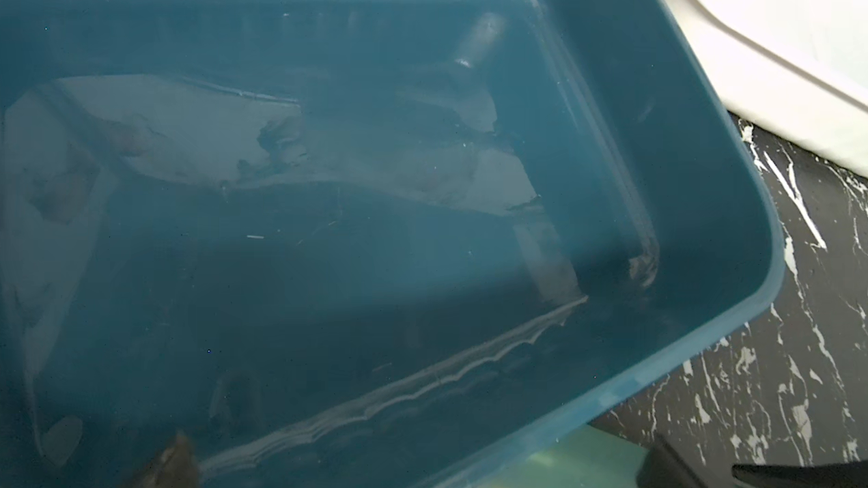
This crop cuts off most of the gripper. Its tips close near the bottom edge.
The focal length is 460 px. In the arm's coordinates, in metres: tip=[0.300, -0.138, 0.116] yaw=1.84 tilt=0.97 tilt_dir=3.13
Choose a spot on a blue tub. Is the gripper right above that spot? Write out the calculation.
Blue tub: at (267, 153)
Spot straight below the gripper: (328, 449)
Error right in the image ≈ -0.039 m
Error up in the image ≈ 0.114 m
Image right, in the arm's axes = (cos(yaw), sin(yaw)) = (cos(1.84), sin(1.84)) = (-0.266, 0.964)
Image up, in the arm's axes = (-sin(yaw), cos(yaw)) = (-0.964, -0.266)
Move = error right × image right + error up × image up = -0.039 × (-0.266, 0.964) + 0.114 × (-0.964, -0.266) = (-0.100, -0.068) m
Goal = tip + move = (0.300, -0.138) + (-0.100, -0.068) = (0.200, -0.206) m
Length of the move = √((-0.100)² + (-0.068)²) = 0.121 m
Lined up (within 0.02 m)? 0.121 ≥ 0.02, so no
